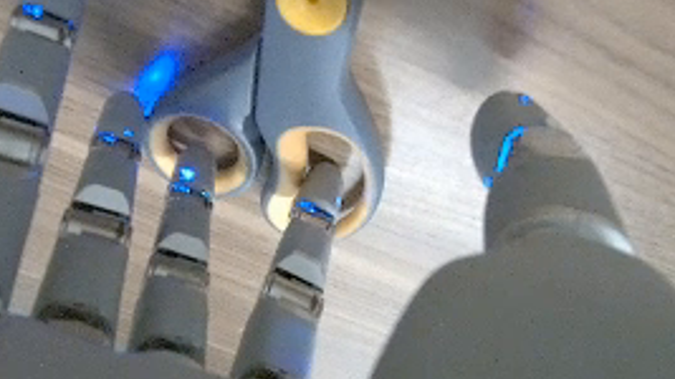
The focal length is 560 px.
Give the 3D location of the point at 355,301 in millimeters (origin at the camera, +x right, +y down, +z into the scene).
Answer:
(7, 47, 252)

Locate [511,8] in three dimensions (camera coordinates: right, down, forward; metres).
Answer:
(0.039, -0.038, 0.138)

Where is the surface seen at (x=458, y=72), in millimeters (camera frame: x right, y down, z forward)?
(31, -28, 153)

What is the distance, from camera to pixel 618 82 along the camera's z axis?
0.486 feet

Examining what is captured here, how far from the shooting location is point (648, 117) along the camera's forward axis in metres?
0.154

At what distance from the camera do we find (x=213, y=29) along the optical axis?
15.4 centimetres

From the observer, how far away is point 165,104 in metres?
0.158

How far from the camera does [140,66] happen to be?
16.9 cm

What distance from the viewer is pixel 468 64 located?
151 millimetres

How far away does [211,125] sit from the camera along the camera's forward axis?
6.35 inches

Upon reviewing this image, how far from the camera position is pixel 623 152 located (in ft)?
0.538

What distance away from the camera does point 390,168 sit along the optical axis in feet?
0.603
